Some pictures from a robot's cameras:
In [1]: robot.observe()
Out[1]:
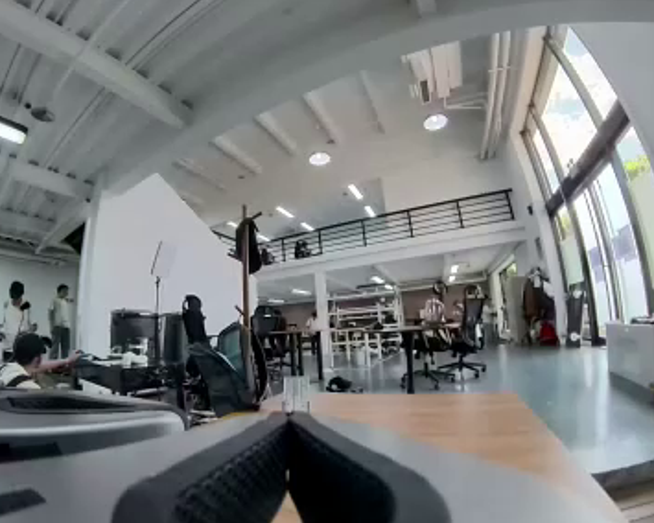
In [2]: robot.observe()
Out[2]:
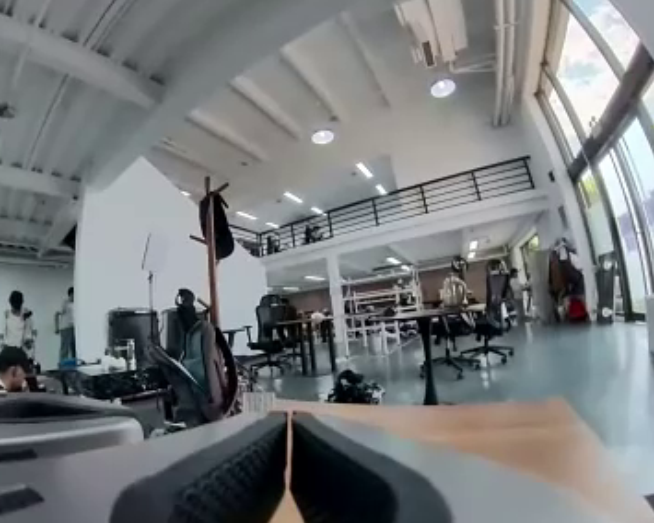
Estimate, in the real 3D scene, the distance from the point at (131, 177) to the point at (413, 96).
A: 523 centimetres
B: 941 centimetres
A: 523 centimetres
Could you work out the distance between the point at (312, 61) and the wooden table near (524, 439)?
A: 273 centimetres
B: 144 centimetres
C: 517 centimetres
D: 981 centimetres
C: 517 centimetres
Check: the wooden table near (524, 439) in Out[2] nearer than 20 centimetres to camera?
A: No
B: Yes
A: No
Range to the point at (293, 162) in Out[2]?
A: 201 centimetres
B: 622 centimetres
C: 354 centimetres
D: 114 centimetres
B: 622 centimetres
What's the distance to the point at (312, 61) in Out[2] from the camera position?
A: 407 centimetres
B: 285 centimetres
A: 407 centimetres
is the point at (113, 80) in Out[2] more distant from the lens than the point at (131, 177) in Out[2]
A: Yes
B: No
B: No
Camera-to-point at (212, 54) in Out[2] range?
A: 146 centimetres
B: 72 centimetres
A: 146 centimetres
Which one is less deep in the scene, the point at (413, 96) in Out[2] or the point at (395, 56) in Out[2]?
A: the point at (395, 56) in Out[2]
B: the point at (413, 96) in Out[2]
A: the point at (395, 56) in Out[2]
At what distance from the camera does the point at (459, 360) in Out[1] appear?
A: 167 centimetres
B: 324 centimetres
B: 324 centimetres
